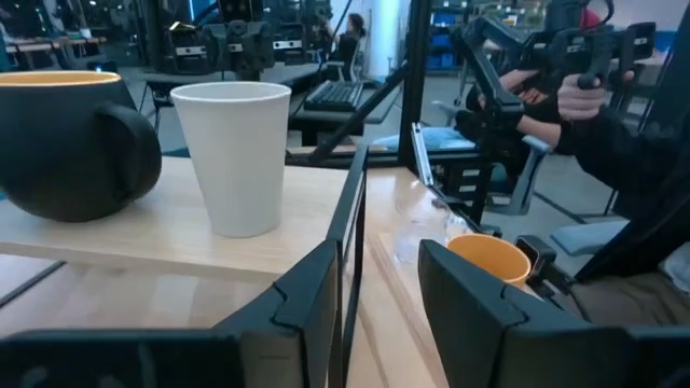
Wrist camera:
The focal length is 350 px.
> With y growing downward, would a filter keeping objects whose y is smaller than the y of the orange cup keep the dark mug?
yes
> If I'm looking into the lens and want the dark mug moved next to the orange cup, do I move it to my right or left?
left
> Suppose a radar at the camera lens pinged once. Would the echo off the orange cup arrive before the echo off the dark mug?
no
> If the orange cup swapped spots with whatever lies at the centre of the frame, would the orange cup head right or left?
left
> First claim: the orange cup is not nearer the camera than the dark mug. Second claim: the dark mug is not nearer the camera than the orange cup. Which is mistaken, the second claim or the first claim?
the second claim
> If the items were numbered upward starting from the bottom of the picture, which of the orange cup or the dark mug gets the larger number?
the dark mug
